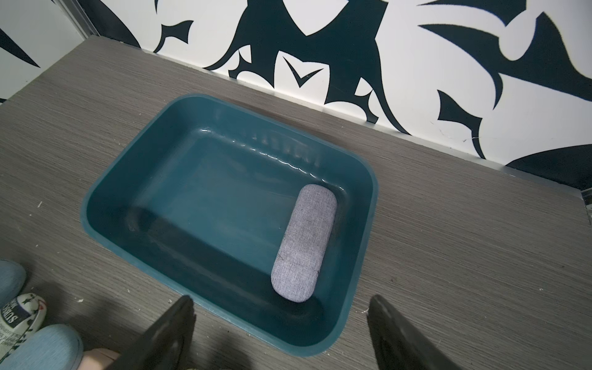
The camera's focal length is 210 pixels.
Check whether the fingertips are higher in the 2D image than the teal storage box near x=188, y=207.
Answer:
No.
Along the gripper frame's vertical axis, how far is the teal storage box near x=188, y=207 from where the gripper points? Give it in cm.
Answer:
Shift 9 cm down.
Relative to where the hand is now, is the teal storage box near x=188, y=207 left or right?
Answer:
Going by the photo, left.
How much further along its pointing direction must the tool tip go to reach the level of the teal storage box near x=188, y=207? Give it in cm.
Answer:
Close to 22 cm.
